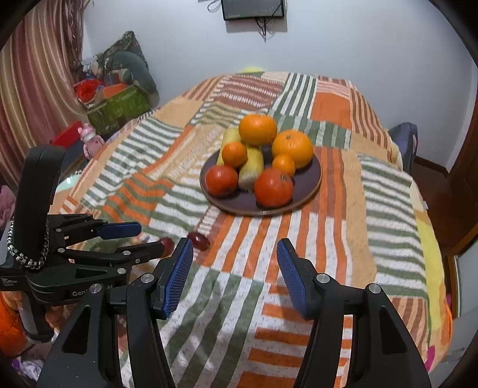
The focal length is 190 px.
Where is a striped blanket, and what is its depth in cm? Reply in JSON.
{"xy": [234, 330], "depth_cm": 13.5}
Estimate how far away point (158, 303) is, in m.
0.063
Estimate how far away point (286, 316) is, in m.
0.140
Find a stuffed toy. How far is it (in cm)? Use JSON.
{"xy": [93, 142], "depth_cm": 75.1}
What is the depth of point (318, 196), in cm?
24.2
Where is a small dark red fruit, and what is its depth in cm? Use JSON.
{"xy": [200, 240], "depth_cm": 20.9}
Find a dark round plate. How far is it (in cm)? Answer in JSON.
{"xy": [241, 202], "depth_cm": 25.7}
